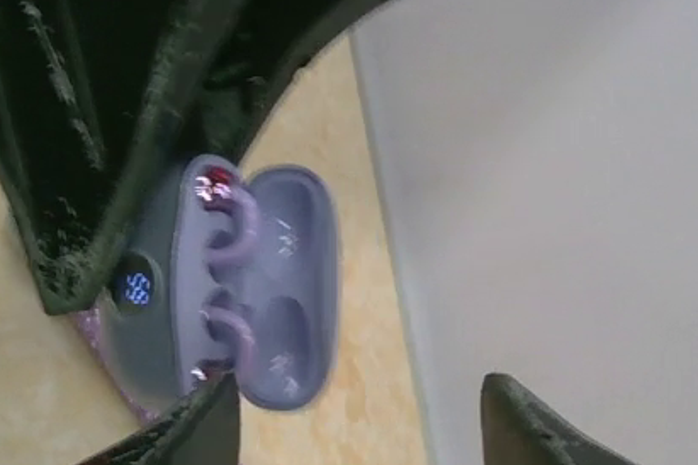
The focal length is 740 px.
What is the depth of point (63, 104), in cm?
16.4
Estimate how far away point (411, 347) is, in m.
0.708
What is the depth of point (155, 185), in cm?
16.9
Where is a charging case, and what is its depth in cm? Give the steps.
Pixel: (160, 338)
Edges: (109, 282), (337, 282)
Size in pixels = 337 - 109 = 228 px
True size ≈ 5.5 cm
Distance from the camera = focal length · true size / size in pixels = 740 · 5.5 / 228 = 17.9 cm
